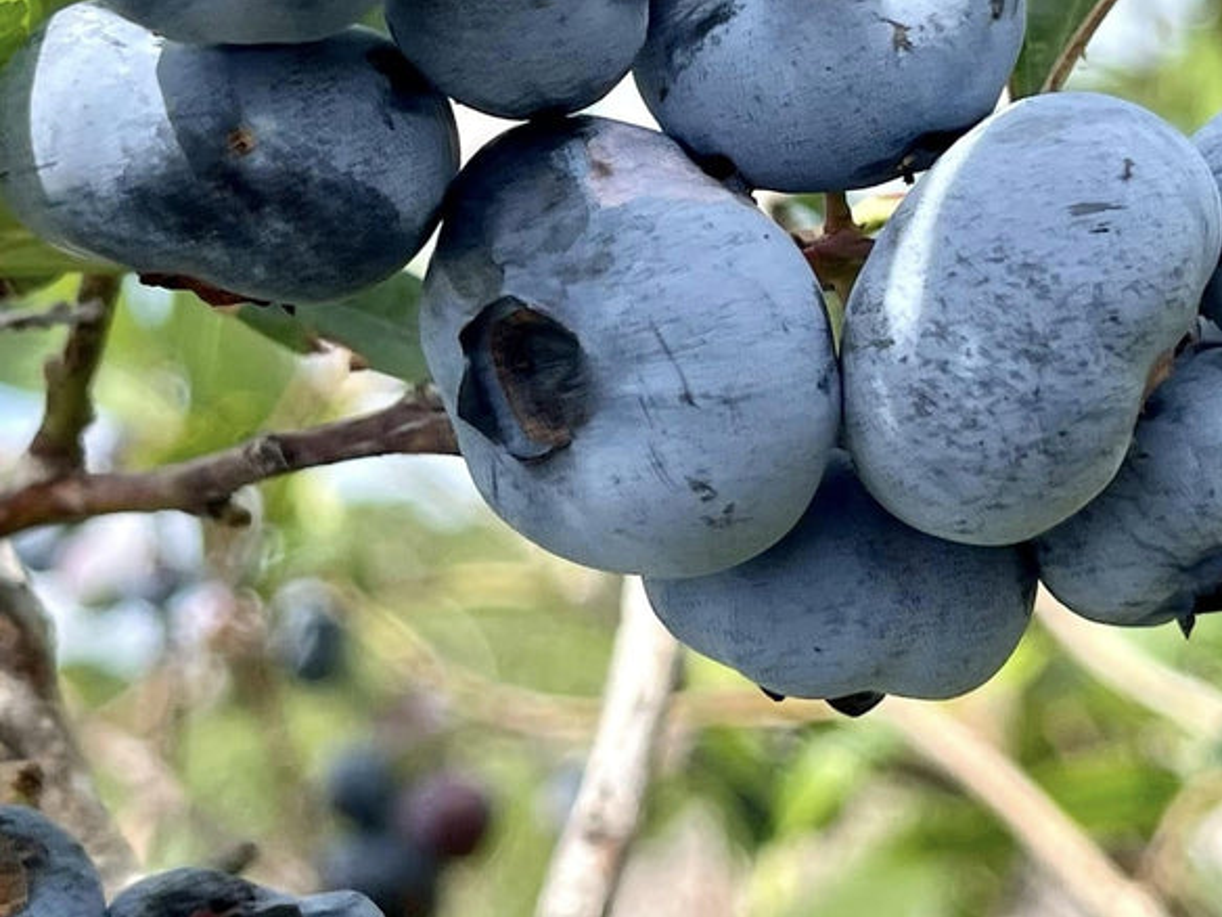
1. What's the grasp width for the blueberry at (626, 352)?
0.019 meters
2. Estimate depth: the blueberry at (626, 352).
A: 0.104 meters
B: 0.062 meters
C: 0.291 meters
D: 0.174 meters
A: 0.104 meters
